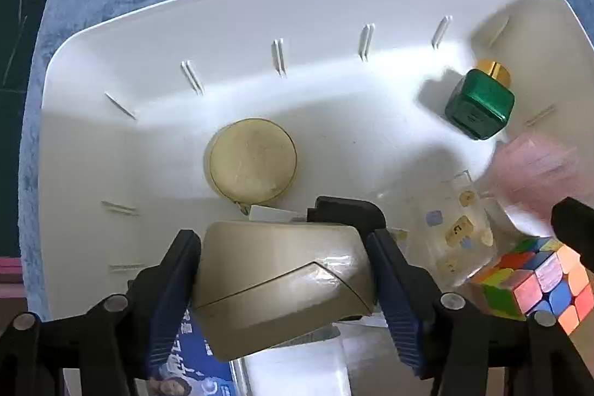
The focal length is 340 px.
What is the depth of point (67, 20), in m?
0.261
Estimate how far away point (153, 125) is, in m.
0.219
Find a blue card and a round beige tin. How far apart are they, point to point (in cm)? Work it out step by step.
Blue card: pixel (198, 381), depth ≈ 14.0 cm
Round beige tin: pixel (253, 160), depth ≈ 19.2 cm
Gap in the image plane ≈ 11.7 cm
Depth gap = 19.2 - 14.0 = 5.2 cm
Straight-line distance = √(gap in the image plane² + depth gap²) = √(11.7² + 5.2²) = 12.8 cm
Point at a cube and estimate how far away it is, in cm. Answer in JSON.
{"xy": [546, 288], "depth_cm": 12.1}
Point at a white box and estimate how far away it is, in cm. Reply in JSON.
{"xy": [302, 386], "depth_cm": 13.6}
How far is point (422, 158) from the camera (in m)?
0.201
